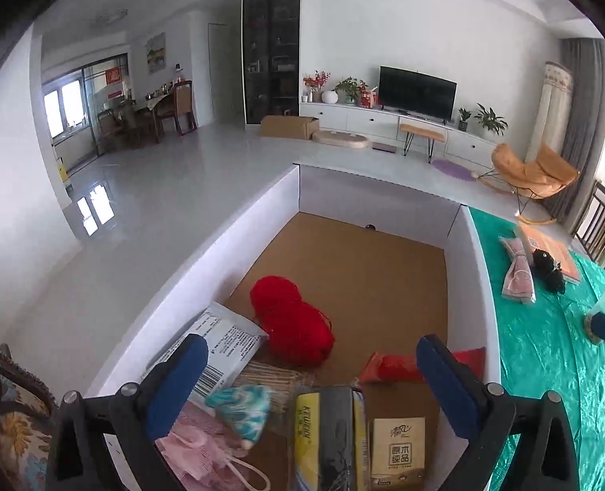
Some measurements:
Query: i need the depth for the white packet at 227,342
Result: ~22.2cm
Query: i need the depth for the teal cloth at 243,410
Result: ~16.3cm
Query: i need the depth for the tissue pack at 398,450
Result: ~13.9cm
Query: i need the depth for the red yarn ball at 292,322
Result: ~22.6cm
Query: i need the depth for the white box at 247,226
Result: ~32.1cm
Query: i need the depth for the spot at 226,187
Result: ~186.3cm
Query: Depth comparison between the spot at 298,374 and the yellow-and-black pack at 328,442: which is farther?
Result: the spot at 298,374
